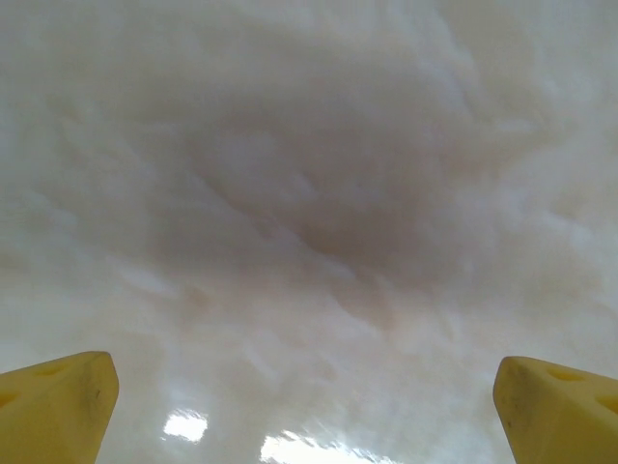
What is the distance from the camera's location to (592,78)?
144 millimetres

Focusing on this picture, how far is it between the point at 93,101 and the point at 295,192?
0.085m

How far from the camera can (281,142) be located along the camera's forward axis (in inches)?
5.65

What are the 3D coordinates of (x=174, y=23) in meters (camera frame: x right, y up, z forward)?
(-0.049, 0.080, 0.143)

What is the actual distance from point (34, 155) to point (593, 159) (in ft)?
0.702

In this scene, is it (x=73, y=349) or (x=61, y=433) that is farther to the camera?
(x=73, y=349)

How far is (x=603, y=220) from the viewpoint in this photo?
0.473 ft

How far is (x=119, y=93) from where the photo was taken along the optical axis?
5.64 inches

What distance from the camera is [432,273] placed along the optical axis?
0.144 meters

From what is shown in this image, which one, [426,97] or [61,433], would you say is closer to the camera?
[61,433]

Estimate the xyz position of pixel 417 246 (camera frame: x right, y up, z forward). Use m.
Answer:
(0.044, -0.004, 0.144)

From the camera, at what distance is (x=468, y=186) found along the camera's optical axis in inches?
5.67

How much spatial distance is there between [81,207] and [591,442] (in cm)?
16.2

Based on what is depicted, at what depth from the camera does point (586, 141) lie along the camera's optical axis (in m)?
0.144

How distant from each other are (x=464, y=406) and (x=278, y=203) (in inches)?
4.14

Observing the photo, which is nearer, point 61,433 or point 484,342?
point 61,433

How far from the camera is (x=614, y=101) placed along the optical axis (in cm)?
14.4
